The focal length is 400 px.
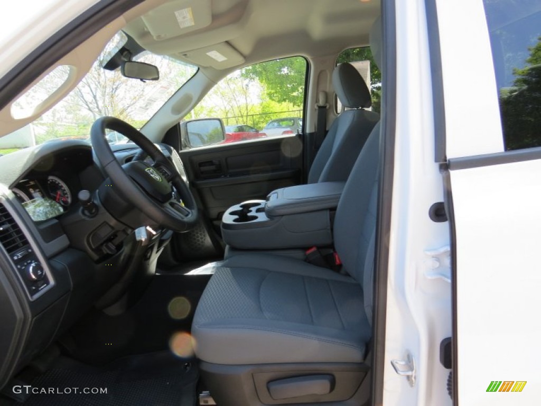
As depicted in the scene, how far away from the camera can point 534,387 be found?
783 millimetres

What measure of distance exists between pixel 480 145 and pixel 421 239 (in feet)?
0.68

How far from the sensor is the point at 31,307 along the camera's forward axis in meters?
1.14

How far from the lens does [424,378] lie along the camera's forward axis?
823 mm

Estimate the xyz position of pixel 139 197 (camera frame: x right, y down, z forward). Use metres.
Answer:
(-0.43, -0.02, 1.31)

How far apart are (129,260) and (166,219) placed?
459mm

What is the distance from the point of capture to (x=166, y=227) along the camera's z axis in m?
1.42

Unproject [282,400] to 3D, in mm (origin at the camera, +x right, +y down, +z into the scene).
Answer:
(36, 575, 1156)

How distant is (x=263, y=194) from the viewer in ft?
9.57

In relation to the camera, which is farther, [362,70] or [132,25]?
[362,70]

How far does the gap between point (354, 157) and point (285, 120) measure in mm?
927

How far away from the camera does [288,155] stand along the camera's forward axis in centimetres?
303

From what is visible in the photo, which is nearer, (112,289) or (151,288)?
(112,289)

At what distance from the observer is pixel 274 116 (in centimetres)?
289

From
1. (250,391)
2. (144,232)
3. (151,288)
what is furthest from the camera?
(151,288)

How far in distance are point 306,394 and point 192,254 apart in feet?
5.73

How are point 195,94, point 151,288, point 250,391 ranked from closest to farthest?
point 250,391 → point 151,288 → point 195,94

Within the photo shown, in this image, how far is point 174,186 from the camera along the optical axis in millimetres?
1826

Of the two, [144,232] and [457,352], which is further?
[144,232]

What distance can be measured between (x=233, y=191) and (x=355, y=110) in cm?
107

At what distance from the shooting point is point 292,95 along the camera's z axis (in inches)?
118

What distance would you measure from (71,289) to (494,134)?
131 centimetres

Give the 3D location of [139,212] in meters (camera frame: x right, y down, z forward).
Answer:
(-0.48, 0.03, 1.44)
